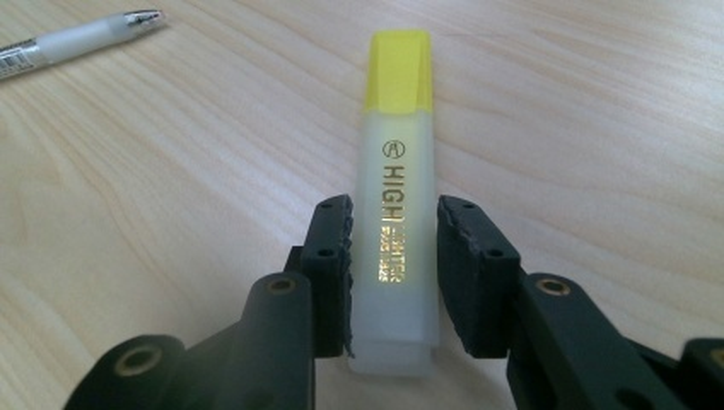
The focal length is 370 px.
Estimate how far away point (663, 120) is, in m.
0.132
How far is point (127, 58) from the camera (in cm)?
16.9
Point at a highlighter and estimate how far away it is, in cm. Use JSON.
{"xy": [395, 330], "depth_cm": 8.3}
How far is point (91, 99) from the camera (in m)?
0.160
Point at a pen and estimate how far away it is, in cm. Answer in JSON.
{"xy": [58, 46], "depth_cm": 16.5}
